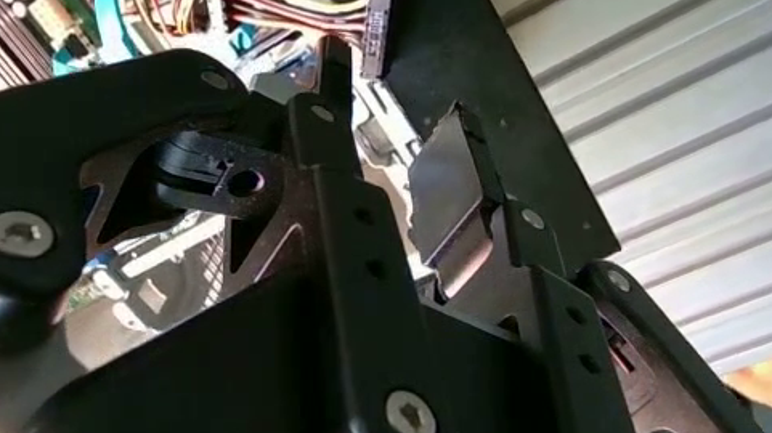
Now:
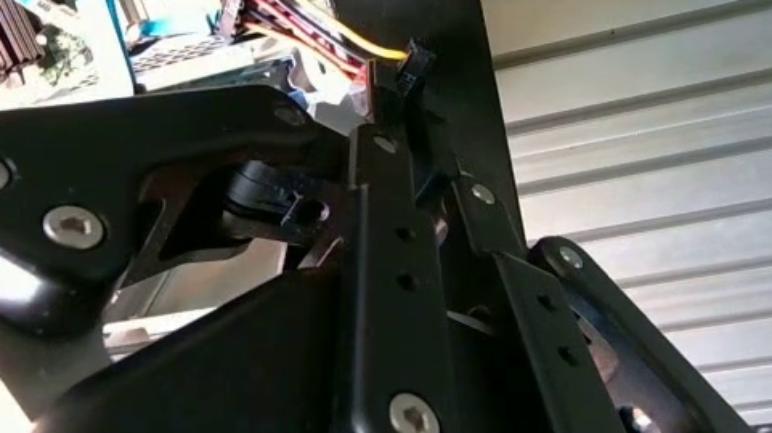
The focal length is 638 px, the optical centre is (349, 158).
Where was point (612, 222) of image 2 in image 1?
[686, 138]
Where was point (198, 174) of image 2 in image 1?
moved
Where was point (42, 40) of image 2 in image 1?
hidden
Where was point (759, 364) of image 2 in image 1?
out of view
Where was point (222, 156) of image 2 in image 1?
moved
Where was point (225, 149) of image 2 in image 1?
moved
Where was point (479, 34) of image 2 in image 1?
out of view
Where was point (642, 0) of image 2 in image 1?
out of view
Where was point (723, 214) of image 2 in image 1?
out of view
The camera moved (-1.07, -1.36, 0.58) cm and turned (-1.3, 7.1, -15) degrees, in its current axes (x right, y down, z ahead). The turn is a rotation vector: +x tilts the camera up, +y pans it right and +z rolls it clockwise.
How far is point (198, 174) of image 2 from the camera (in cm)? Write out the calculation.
Match in image 1: it moved, so can't triangulate
Depth by eye ~ 10.2 cm
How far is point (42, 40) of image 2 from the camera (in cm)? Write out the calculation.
Match in image 1: hidden, so can't triangulate
Depth by eye ~ 33.2 cm
